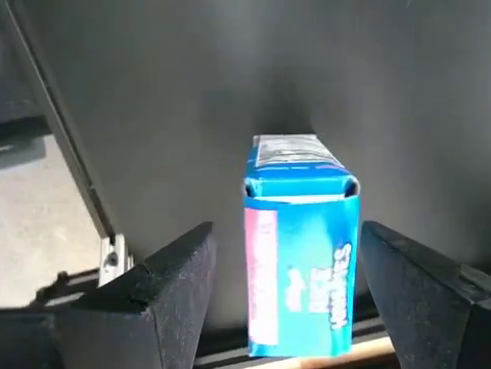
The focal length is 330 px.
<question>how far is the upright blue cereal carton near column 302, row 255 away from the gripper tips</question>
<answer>9 mm</answer>
